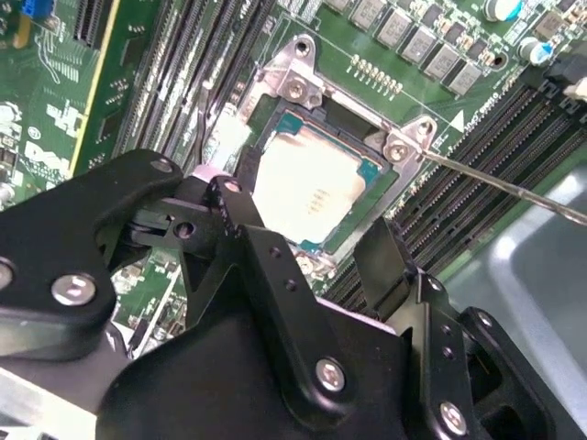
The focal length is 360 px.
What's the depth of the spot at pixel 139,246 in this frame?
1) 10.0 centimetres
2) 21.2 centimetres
1
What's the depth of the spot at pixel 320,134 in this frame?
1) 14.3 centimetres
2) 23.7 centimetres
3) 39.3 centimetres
1
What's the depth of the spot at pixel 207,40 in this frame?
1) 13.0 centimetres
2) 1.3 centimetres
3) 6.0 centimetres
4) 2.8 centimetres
1
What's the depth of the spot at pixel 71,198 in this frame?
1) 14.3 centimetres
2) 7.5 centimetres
2
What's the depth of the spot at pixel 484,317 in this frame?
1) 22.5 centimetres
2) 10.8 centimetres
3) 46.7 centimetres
2
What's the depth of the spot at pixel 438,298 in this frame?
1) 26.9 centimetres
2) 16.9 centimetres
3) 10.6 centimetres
3
